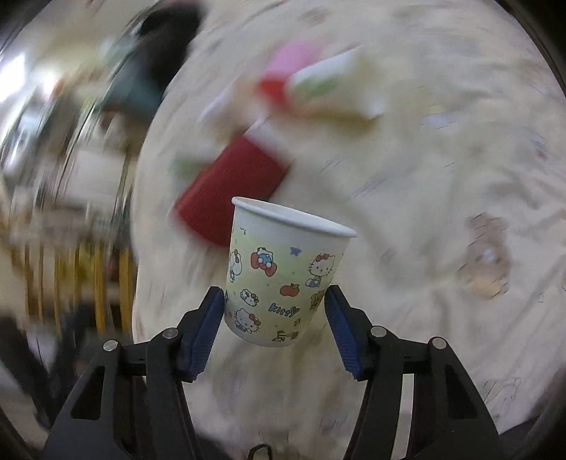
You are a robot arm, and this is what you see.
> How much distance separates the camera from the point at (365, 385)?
14.1 centimeters
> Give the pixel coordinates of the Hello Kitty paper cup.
(283, 272)
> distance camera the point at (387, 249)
16.3 centimeters
